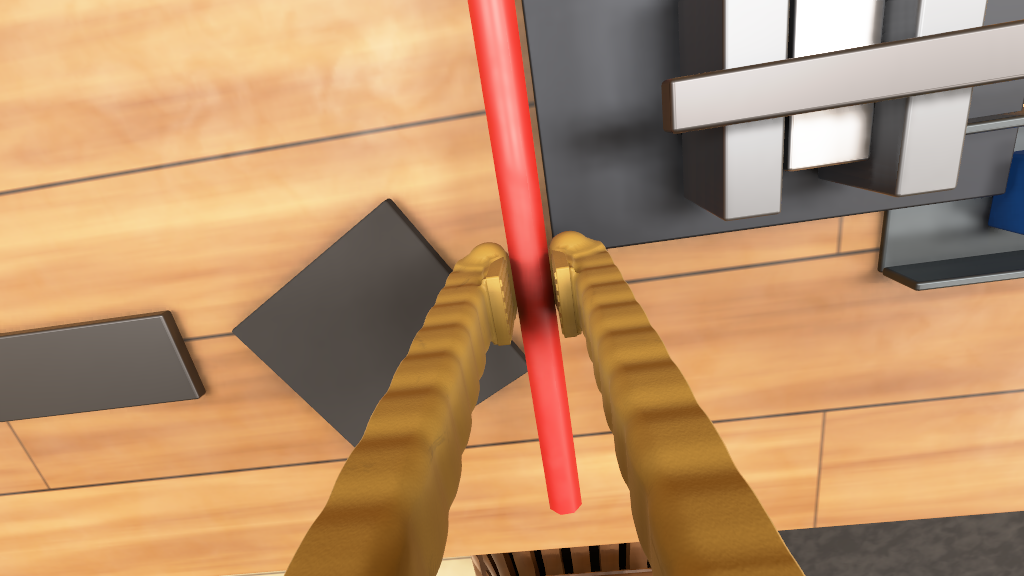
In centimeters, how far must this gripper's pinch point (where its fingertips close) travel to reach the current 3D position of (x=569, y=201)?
7.2

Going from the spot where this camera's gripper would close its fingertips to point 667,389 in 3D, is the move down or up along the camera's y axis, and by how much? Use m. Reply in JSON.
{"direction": "down", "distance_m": 0.027}

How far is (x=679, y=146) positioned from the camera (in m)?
0.27

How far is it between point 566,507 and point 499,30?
241 mm

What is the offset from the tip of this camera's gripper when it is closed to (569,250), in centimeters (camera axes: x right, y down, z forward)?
(1.6, -1.3, -2.0)

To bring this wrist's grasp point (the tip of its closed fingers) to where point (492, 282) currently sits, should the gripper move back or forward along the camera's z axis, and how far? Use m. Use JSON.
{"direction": "back", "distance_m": 0.036}

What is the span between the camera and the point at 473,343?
16.9 centimetres

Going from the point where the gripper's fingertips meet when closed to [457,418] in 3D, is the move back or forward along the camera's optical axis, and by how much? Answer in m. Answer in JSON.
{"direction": "back", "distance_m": 0.100}

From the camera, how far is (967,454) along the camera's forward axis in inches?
13.96

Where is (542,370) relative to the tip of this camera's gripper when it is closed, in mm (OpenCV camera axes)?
(5, 45, 4)

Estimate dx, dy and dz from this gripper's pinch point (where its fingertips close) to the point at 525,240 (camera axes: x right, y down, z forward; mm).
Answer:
(-4, -18, -18)

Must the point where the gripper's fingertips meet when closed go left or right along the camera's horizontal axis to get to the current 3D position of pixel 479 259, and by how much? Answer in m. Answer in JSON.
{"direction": "left", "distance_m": 0.025}

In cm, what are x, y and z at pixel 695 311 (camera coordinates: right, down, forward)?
(12.5, 1.6, 32.3)

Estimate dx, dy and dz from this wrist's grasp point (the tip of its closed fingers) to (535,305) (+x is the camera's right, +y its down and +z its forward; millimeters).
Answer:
(1, 12, -8)

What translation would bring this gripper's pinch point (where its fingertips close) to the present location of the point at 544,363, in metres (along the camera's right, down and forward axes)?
(0.006, 0.041, 0.002)

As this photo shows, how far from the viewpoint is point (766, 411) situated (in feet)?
1.14

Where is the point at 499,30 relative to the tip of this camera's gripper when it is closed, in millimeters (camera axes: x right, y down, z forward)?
(-15, -98, -46)

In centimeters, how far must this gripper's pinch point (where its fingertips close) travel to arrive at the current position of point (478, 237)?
8.9
